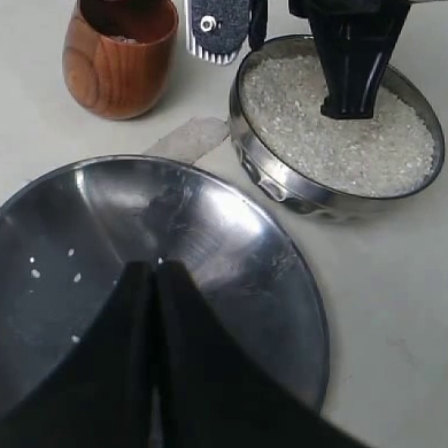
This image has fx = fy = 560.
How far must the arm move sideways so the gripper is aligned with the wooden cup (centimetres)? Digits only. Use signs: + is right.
-2.2
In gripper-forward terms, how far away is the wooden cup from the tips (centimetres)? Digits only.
24.7
